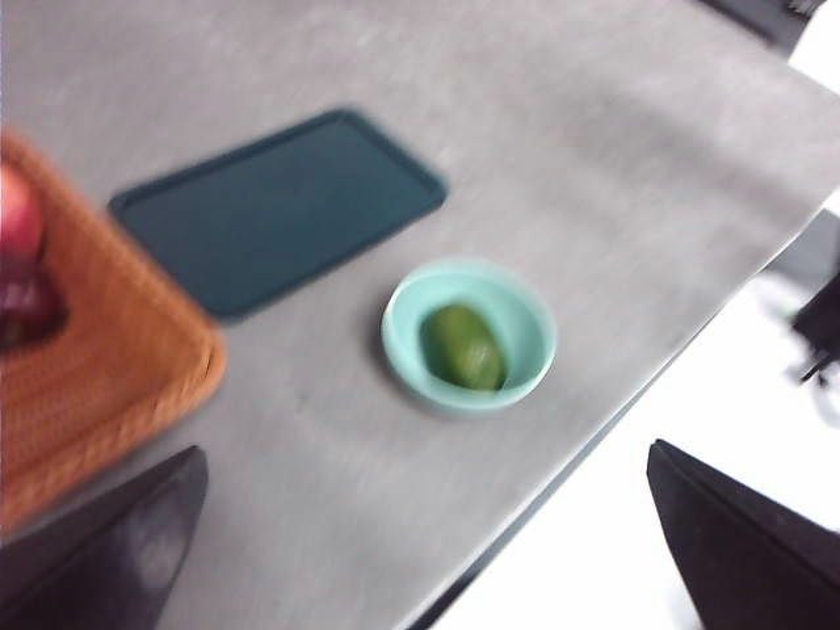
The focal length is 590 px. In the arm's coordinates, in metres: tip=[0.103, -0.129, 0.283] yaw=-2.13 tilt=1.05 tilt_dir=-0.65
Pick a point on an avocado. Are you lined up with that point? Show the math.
Avocado: at (466, 348)
Going straight down, the gripper lands: below the picture
Gap right in the picture ~ 0.060 m
Gap up in the picture ~ 0.199 m
Picture right, in the arm's axes = (cos(yaw), sin(yaw)) = (cos(-2.13), sin(-2.13)) = (-0.531, -0.848)
Picture up, in the arm's axes = (-sin(yaw), cos(yaw)) = (0.848, -0.531)
Move = gap right * picture right + gap up * picture up = 0.060 * (-0.531, -0.848) + 0.199 * (0.848, -0.531) = (0.137, -0.157) m
Goal = tip + move = (0.103, -0.129) + (0.137, -0.157) = (0.240, -0.286) m
Distance to move = sqrt(0.137**2 + (-0.157)**2) = 0.208 m
Lined up (within 0.02 m)? 0.208 >= 0.02, so no
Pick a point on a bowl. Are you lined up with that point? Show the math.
Bowl: at (528, 319)
Going straight down, the gripper lands: below the picture
Gap right in the picture ~ 0.109 m
Gap up in the picture ~ 0.227 m
Picture right, in the arm's axes = (cos(yaw), sin(yaw)) = (cos(-2.13), sin(-2.13)) = (-0.531, -0.848)
Picture up, in the arm's axes = (-sin(yaw), cos(yaw)) = (0.848, -0.531)
Move = gap right * picture right + gap up * picture up = 0.109 * (-0.531, -0.848) + 0.227 * (0.848, -0.531) = (0.135, -0.213) m
Goal = tip + move = (0.103, -0.129) + (0.135, -0.213) = (0.238, -0.342) m
Distance to move = sqrt(0.135**2 + (-0.213)**2) = 0.252 m
Lined up (within 0.02 m)? 0.252 >= 0.02, so no
